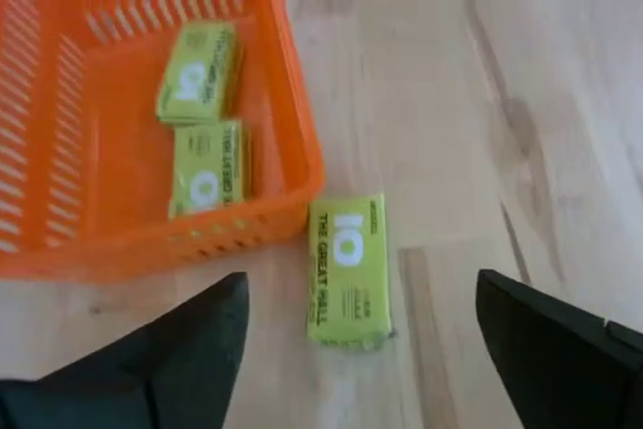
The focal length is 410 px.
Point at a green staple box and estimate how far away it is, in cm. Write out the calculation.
Pixel: (349, 306)
Opposite edges: (309, 276), (386, 271)
Size in pixels = sqrt((386 - 309)^2 + (276 - 271)^2) = 77 px
Actual size ≈ 2.7 cm
Distance from the camera = focal length * actual size / size in pixels = 410 * 2.7 / 77 = 14.4 cm
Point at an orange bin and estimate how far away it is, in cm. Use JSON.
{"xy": [54, 150], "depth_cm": 16.7}
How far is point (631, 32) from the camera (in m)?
0.190
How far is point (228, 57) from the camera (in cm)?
18.4
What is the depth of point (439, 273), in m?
0.154
